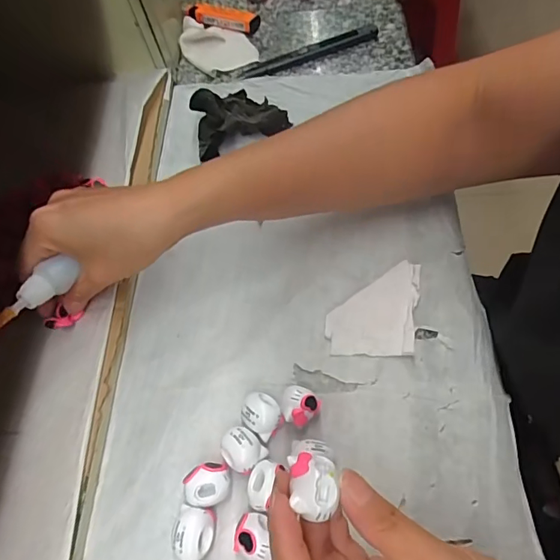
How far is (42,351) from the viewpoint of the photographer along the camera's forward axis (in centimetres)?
30.9

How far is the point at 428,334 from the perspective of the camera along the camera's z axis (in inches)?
12.00

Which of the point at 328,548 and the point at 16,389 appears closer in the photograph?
the point at 328,548

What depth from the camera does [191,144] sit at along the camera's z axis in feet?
1.359

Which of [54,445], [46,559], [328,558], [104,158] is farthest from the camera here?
[104,158]

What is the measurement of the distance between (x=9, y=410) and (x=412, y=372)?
0.252 m

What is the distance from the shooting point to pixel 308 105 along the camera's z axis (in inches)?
16.61

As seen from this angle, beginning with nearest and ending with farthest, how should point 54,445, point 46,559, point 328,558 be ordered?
point 328,558
point 46,559
point 54,445

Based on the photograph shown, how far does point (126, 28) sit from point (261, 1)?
0.601 ft

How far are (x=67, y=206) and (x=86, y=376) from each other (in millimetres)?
108

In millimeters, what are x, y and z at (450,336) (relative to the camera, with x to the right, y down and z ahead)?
(111, 37, 301)

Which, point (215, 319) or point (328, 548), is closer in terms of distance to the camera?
point (328, 548)

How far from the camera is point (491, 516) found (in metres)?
0.252

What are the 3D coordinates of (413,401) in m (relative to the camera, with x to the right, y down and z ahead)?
(0.081, 0.074, 0.283)

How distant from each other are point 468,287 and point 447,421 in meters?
0.093

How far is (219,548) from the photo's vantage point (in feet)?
0.850

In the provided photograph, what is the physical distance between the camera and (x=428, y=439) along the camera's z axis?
274 millimetres

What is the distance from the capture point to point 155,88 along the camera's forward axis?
41.4 centimetres

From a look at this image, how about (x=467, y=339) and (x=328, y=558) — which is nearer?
(x=328, y=558)

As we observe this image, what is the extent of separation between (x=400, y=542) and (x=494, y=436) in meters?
0.116

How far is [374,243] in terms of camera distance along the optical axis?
1.109 ft

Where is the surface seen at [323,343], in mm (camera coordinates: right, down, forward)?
(29, 41, 306)

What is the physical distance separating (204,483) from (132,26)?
367 millimetres
